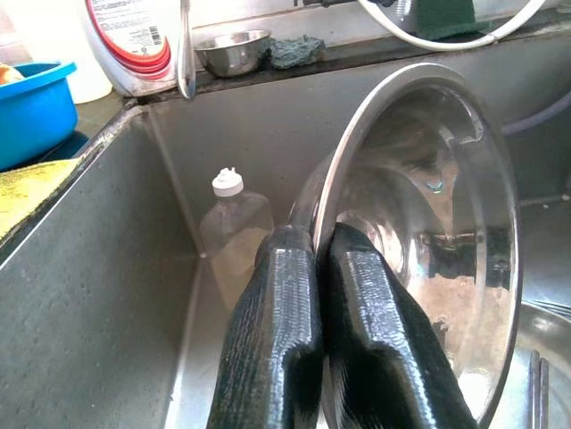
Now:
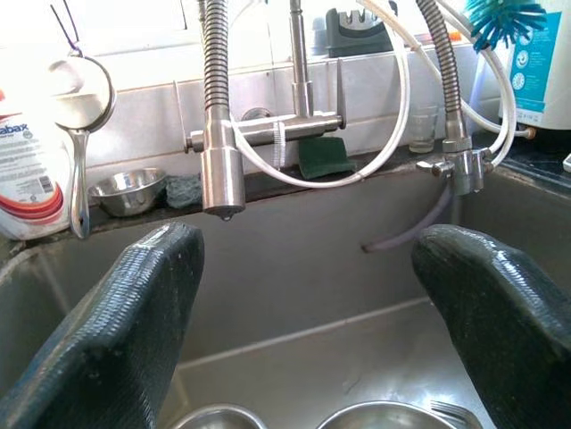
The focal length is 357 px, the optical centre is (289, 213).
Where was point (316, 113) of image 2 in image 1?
out of view
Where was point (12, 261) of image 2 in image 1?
[129, 112]
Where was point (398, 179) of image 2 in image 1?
[540, 44]
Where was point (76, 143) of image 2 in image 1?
out of view
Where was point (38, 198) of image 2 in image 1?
[149, 51]
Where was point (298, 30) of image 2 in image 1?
out of view
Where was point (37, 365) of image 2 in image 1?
on the gripper
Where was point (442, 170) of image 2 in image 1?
out of view
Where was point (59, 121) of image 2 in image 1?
out of view
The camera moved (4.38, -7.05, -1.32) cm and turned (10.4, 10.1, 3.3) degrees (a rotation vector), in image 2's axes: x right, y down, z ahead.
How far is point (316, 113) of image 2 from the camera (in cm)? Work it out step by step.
Same point in image 1: out of view, so can't triangulate
Depth by eye ≈ 40.8 cm
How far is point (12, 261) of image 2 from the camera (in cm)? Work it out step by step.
Same point in image 1: (129, 112)
Lens distortion: small
With the camera's turn undone = (129, 112) rotated by (-10.4, -10.1, -3.3) degrees = (49, 184)
Parallax in y = 184 - 261 = -77 px
Pixels from centre = 184 - 213 = -29 px
Depth = (focal length * move down - pixels from centre * move ahead) / parallax = (357 * (-7.05) - (-29) * (-1.32)) / (-77) = (-2516.85 - 38.28) / (-77) = -2555.13 / (-77) = 33.2 cm
